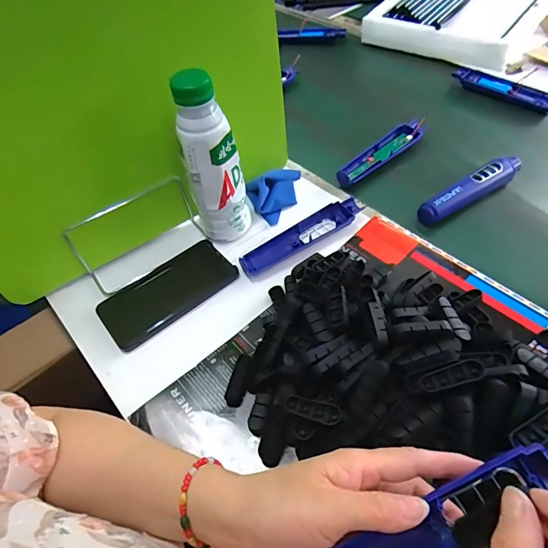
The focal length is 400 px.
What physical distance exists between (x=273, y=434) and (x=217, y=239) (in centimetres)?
25.6

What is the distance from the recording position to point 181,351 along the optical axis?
1.482 ft

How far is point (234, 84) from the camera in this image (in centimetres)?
45.5

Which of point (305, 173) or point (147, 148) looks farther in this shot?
point (305, 173)

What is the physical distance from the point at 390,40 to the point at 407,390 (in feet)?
2.438

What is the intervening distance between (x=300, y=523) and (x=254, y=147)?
456 millimetres

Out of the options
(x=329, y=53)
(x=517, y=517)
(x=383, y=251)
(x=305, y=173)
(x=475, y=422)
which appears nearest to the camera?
(x=517, y=517)

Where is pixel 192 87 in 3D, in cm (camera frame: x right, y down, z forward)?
(-7.6, -17.4, 37.2)

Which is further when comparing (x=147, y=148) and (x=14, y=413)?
(x=147, y=148)

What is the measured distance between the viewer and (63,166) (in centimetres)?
47.2

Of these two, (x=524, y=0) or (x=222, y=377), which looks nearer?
(x=222, y=377)

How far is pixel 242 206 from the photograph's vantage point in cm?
49.3

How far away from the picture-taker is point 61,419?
0.335 metres

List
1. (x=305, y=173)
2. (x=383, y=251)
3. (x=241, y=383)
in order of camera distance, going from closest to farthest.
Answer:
1. (x=241, y=383)
2. (x=383, y=251)
3. (x=305, y=173)

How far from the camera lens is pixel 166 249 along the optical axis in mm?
504

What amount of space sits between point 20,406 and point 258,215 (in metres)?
0.345

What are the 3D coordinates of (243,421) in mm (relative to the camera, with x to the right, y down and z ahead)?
(-29, 140, 375)

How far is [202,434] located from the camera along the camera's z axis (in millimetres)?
369

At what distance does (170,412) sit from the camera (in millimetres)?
382

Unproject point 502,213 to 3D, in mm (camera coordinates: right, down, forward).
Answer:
(319, -85, 556)

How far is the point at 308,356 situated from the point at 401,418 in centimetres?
8.8

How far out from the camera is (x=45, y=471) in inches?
11.57

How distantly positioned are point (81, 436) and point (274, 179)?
15.02 inches
